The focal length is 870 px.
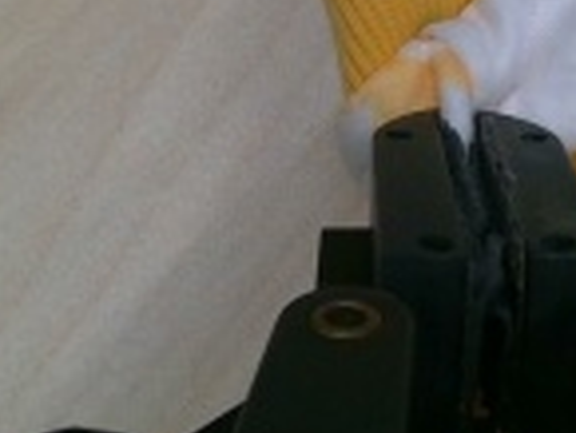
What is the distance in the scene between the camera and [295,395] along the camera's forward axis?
64 millimetres

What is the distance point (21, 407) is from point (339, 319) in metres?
0.082

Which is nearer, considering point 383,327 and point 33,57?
point 383,327

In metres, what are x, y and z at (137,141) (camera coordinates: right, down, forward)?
(-0.025, -0.013, 0.146)

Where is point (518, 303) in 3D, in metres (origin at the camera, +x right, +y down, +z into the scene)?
(0.021, 0.008, 0.077)

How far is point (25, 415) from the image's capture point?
0.140 meters

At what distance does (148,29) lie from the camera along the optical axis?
0.493 ft

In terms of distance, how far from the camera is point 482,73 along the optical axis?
0.105 metres

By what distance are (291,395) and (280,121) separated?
8.5cm

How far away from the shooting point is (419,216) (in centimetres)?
8.3

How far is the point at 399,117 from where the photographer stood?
102 mm

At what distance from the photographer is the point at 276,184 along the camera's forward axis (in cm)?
14.2

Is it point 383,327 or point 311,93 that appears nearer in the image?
point 383,327

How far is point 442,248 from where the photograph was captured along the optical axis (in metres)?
0.080

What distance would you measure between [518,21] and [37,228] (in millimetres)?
84

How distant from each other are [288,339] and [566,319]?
0.025m

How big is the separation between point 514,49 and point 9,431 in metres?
0.095

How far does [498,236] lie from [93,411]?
0.078 meters

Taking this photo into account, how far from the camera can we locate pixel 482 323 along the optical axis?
8.3 cm

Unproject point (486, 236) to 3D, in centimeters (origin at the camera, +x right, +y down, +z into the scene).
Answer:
(2.1, 0.2, 8.8)
